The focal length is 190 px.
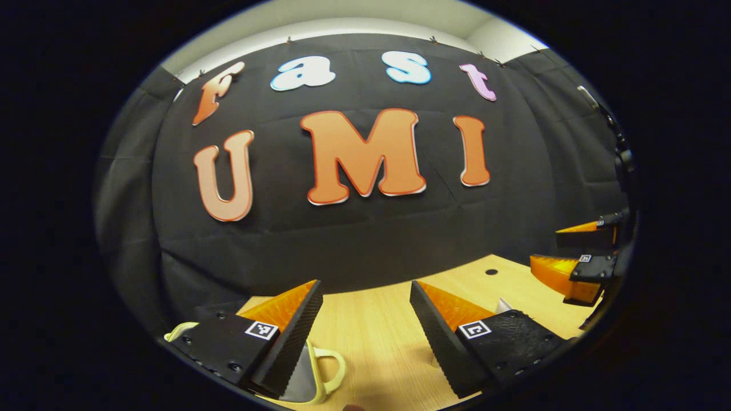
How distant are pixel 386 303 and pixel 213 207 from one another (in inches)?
28.01

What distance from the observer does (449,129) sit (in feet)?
1.815

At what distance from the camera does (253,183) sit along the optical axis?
484mm

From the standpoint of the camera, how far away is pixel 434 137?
0.548m

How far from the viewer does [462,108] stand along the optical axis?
0.548 metres

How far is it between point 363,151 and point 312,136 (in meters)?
0.162

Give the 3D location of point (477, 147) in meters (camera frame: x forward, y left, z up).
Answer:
(0.574, -0.435, 0.271)

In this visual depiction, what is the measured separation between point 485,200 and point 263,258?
2.809ft

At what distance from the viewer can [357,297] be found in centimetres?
62.4

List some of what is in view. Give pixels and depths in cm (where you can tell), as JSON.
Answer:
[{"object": "loop handle", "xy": [334, 366]}, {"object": "wooden table", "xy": [377, 342], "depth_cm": 36.5}, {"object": "suitcase", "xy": [308, 370]}]

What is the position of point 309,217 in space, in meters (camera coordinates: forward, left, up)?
(0.531, 0.165, -0.028)

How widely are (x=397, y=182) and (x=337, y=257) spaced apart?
329 millimetres

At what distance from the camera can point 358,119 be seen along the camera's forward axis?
0.505m

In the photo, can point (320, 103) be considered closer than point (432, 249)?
Yes

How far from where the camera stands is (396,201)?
0.566 meters

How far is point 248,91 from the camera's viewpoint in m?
0.433

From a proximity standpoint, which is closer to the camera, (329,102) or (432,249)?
(329,102)
